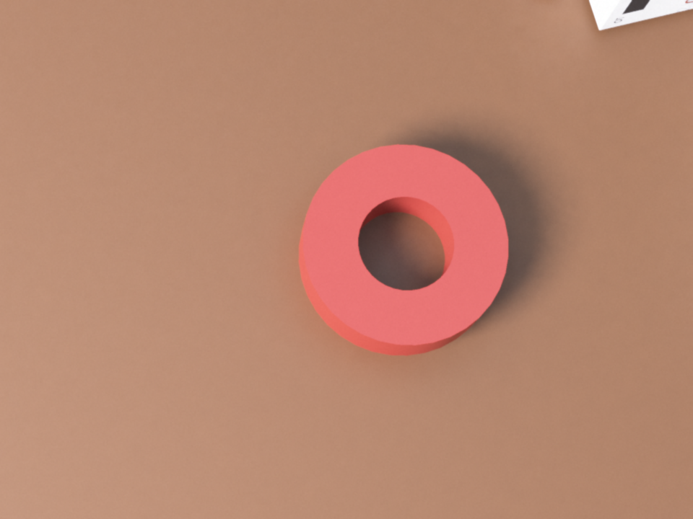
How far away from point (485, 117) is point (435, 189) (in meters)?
0.04

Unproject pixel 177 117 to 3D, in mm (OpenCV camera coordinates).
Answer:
(-58, -49, 524)

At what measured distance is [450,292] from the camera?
1.637 feet

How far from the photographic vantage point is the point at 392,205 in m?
0.52

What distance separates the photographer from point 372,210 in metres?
0.51

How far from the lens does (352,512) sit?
1.632ft

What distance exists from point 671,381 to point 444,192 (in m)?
0.10

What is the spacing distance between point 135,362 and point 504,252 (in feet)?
0.42

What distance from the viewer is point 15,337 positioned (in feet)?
1.64

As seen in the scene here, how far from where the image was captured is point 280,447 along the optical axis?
50.0 cm

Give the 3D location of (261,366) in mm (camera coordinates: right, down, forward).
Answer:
(-28, 36, 506)

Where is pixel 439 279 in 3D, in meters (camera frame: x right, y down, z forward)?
(0.030, 0.007, 0.500)

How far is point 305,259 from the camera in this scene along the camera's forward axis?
1.630 ft

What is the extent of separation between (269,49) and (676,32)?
0.15 metres

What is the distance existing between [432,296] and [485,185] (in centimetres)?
4.3

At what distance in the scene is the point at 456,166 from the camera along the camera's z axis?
0.51 metres

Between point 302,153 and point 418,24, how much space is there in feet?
0.21

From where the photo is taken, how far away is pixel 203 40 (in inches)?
20.93
